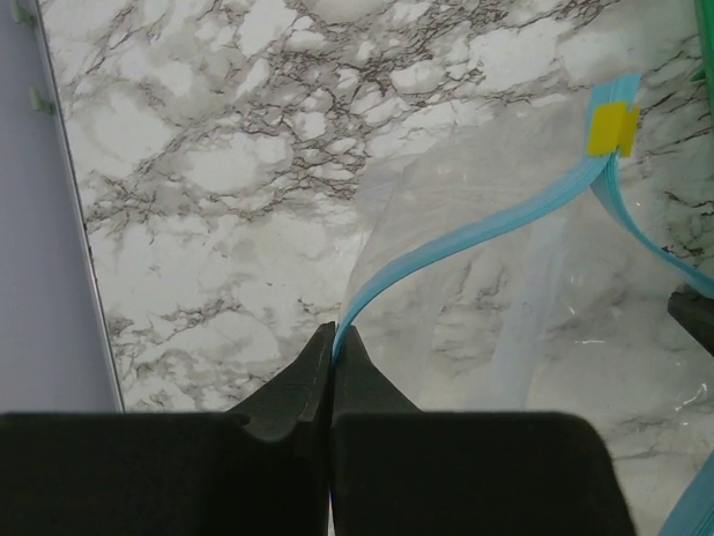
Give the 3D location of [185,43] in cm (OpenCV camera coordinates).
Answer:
(-15.7, -20.6, 41.6)

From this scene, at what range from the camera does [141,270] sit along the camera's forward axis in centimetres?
46.4

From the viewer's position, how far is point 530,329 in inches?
12.49

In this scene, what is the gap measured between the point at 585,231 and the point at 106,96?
1.521ft

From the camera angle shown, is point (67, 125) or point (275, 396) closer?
point (275, 396)

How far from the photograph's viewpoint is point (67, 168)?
534mm

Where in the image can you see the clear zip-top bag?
[483,259]

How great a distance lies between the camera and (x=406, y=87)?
0.338m

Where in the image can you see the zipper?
(450, 248)

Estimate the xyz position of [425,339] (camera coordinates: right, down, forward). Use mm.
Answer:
(53, 55, 349)

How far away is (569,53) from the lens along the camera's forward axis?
0.293m

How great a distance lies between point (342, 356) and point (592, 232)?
248mm

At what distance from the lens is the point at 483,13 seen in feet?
1.024

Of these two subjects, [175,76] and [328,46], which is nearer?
[328,46]

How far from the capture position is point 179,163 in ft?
1.415

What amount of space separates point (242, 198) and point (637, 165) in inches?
12.01

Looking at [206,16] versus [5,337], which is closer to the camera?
[206,16]

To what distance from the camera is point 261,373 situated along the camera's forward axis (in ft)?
1.357

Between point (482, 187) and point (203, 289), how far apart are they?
10.66 inches
